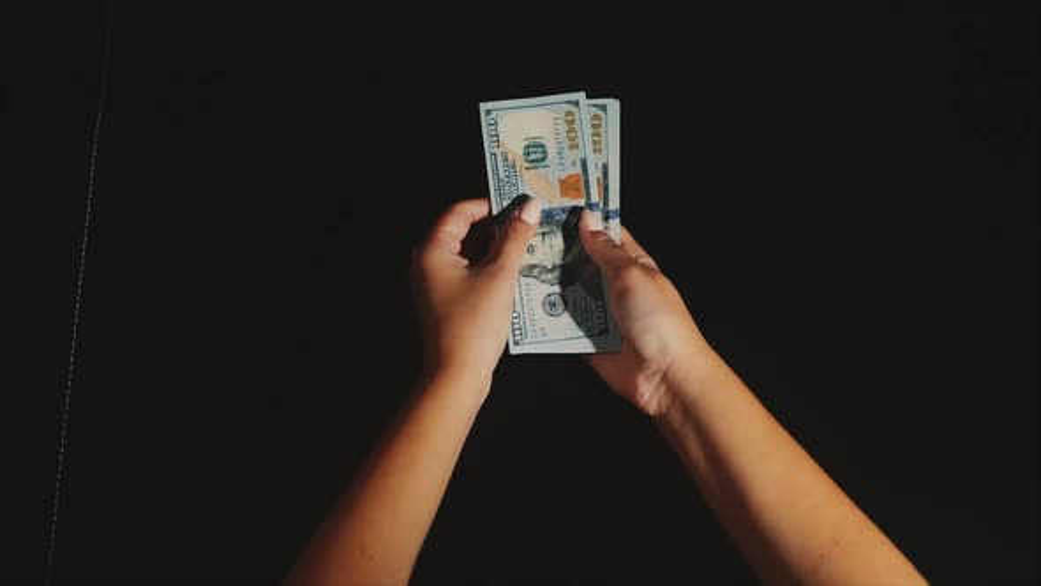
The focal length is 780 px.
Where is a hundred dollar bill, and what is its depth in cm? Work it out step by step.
Pixel: (556, 246)
Opposite edges: (530, 99), (570, 352)
Span in the image = √((570 - 530)² + (352 - 99)²) = 256 px
True span ≈ 15.5 cm
Distance from the camera = focal length × true span / span in the image = 780 × 15.5 / 256 = 47.2 cm
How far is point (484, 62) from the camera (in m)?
0.511
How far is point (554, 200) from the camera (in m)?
0.475
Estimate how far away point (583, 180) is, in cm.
47.5
